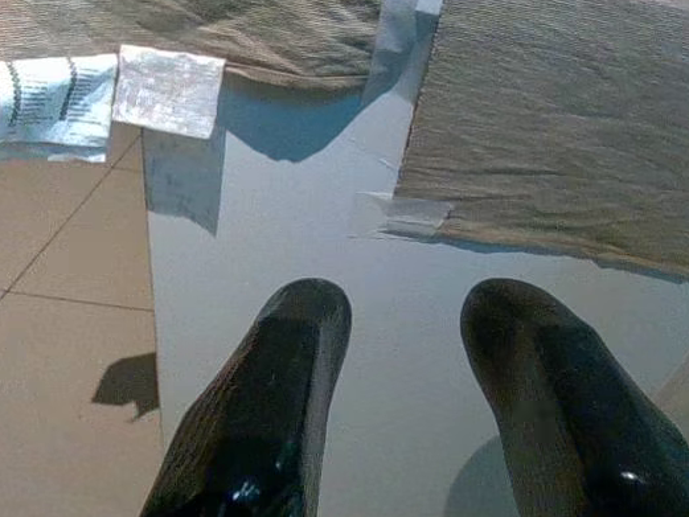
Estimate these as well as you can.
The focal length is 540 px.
Along the viewing direction, how far away is the spot at 165,94?
A) 614 millimeters
B) 376 millimeters

B

Report the depth value at the spot at 122,377.
A) 991 millimeters
B) 1853 millimeters

A

Compute the depth of the spot at 164,45 in camera coordinates.
A) 368 millimeters
B) 745 millimeters

A

depth of the spot at 37,79
A) 506 millimeters
B) 327 millimeters

B

Find the depth of the spot at 201,200.
A) 459 millimeters
B) 884 millimeters

A

So how far away from us is the spot at 410,147 in this picture?
A) 415 millimeters
B) 817 millimeters

A

